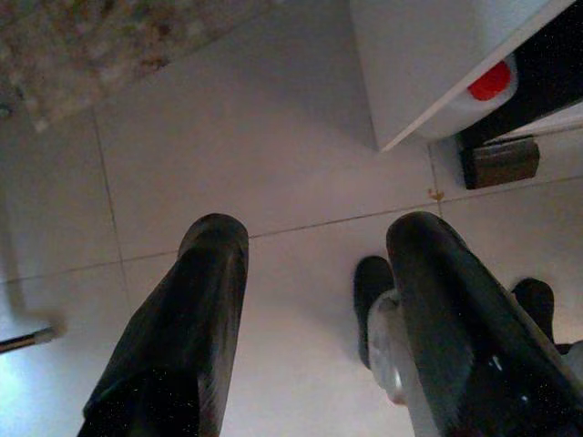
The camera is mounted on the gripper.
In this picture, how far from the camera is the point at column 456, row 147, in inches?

23.8 inches.

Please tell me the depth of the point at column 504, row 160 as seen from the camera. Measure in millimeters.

570 millimeters.

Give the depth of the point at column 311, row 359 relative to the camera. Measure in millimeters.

622 millimeters.

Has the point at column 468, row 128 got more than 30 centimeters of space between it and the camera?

Yes.

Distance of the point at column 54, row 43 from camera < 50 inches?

Yes.

